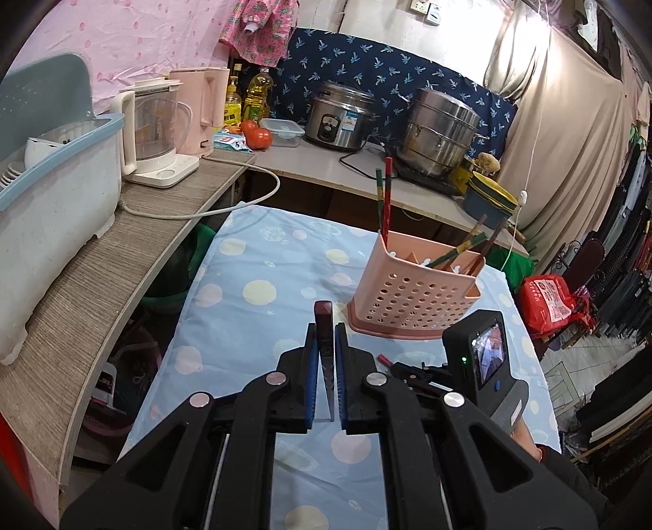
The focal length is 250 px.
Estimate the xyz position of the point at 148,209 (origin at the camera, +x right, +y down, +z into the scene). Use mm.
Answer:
(-321, -99, 361)

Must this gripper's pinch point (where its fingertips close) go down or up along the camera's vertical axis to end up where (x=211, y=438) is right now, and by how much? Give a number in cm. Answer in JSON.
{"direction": "down", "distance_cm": 1.9}

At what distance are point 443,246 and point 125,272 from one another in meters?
0.452

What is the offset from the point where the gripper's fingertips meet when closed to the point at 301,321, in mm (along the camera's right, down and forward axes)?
(-36, 48, 228)

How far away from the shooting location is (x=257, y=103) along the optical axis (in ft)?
2.665

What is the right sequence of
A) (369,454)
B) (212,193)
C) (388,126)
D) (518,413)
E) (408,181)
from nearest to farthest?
1. (518,413)
2. (369,454)
3. (212,193)
4. (408,181)
5. (388,126)

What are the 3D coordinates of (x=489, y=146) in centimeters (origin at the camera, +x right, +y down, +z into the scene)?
(80.7, -58.6, 94.9)

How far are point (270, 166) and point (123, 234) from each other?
18.07 inches

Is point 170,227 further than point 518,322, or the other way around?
point 518,322

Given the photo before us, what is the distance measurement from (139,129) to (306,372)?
0.536 m

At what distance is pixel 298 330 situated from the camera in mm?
347

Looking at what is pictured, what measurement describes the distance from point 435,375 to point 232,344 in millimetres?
261

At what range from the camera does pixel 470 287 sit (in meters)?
0.305

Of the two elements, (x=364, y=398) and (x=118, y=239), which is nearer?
(x=364, y=398)

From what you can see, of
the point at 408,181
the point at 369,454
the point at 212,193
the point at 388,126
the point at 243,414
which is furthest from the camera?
the point at 388,126

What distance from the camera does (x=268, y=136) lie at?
0.722 meters

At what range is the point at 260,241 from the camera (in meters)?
0.468

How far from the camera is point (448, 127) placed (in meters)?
0.713

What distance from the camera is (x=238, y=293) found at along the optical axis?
14.50 inches

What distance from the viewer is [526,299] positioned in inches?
34.48

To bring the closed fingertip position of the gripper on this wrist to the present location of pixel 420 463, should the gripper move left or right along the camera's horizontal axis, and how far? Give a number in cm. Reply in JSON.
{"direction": "right", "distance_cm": 2.3}

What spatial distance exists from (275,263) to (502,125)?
1.283 metres

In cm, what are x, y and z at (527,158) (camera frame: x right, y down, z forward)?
(100.7, -53.0, 86.5)

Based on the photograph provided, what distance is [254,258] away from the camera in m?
0.432

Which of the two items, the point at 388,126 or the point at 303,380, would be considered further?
the point at 388,126

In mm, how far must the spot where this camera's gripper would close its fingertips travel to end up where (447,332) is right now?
124

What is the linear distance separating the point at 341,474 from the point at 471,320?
0.718 ft
